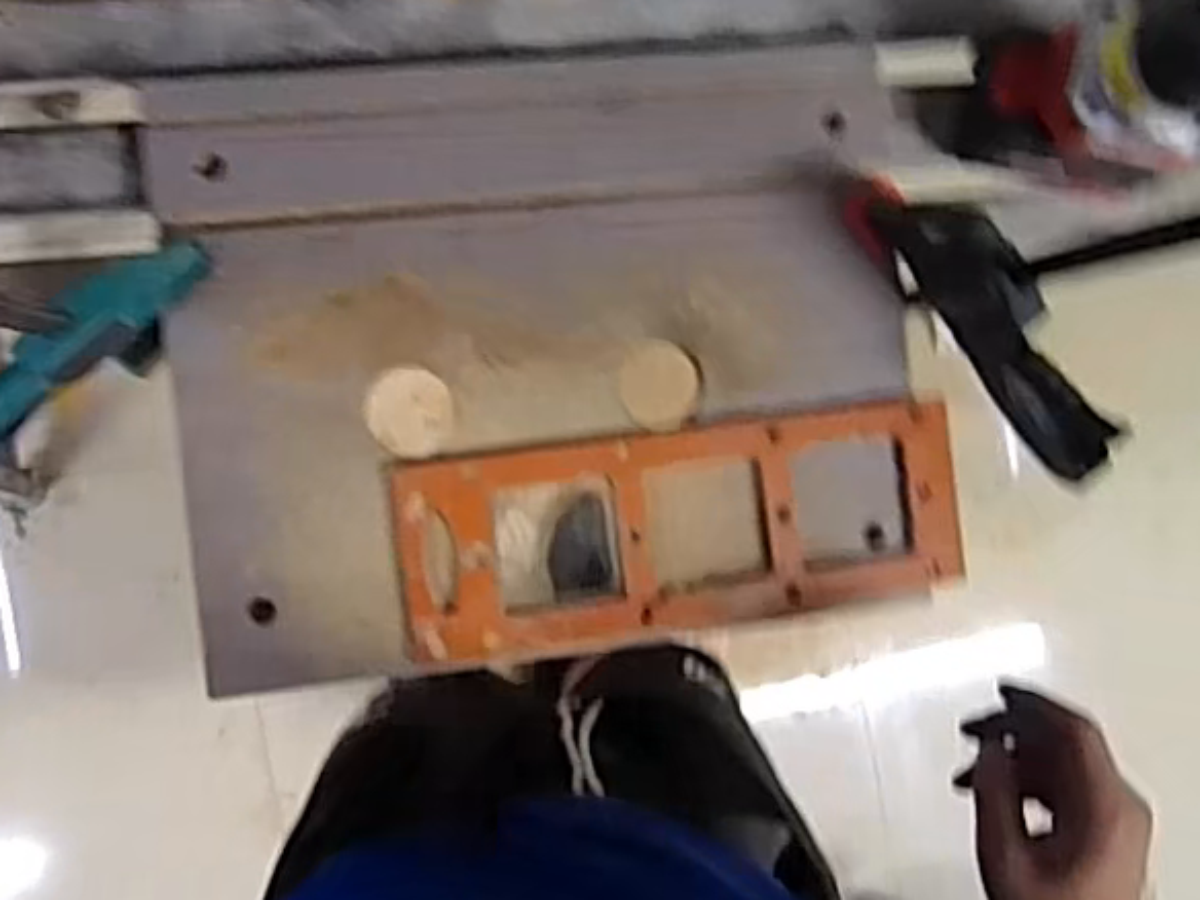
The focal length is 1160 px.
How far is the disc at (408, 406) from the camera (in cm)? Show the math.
Edge pixels: (408, 364), (408, 458)
Real span ≈ 5.3 cm
Span in pixels = 458 − 364 = 94 px
Depth = focal length × real span ÷ span in pixels = 1160 × 5.3 ÷ 94 = 65.4 cm
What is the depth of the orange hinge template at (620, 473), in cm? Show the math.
Edge pixels: (395, 570), (956, 494)
Real span ≈ 32.4 cm
Span in pixels = √((956 − 395)² + (570 − 494)²) = 566 px
Depth = focal length × real span ÷ span in pixels = 1160 × 32.4 ÷ 566 = 66.4 cm
